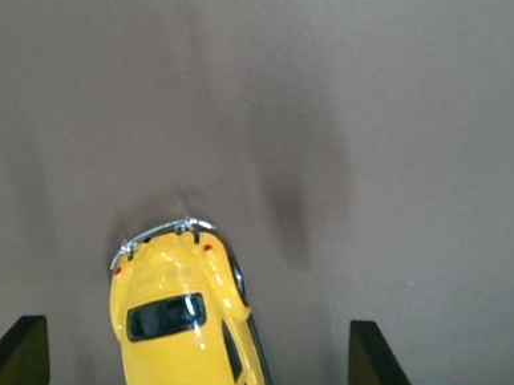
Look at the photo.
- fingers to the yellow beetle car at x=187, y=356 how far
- 1 cm.
